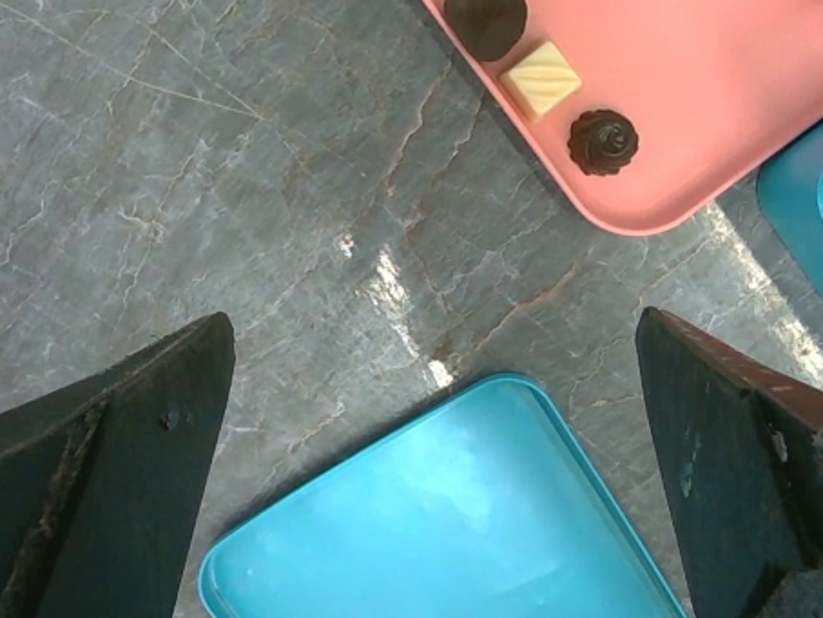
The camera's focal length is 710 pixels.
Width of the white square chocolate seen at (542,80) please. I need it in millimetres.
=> The white square chocolate seen at (542,80): about 25 millimetres.
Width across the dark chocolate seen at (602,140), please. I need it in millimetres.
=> Maybe 29 millimetres.
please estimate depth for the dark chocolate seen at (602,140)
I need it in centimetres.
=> Its depth is about 29.6 centimetres.
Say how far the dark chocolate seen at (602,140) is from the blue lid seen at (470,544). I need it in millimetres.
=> About 195 millimetres apart.
